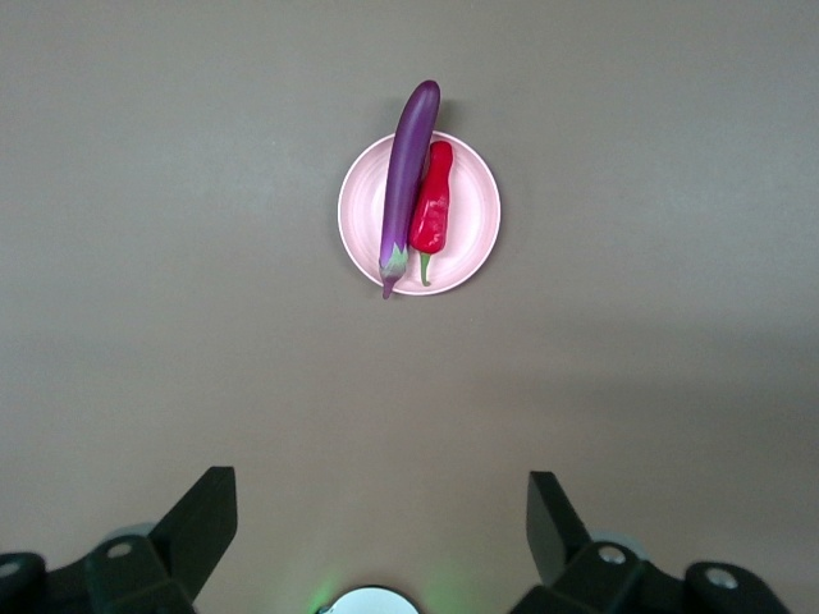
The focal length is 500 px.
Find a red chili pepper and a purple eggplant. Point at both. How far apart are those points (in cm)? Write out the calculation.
Red chili pepper: pixel (428, 230), depth ≈ 57.5 cm
Purple eggplant: pixel (413, 133), depth ≈ 55.1 cm
Offset in the image plane ≈ 10.6 cm
Depth offset = 57.5 - 55.1 = 2.4 cm
Distance = √(offset in the image plane² + depth offset²) = √(10.6² + 2.4²) = 10.9 cm
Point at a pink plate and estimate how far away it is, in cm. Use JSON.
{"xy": [474, 191], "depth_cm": 60.9}
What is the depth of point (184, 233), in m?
0.649
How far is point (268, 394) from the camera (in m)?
0.677
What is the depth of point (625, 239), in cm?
61.7
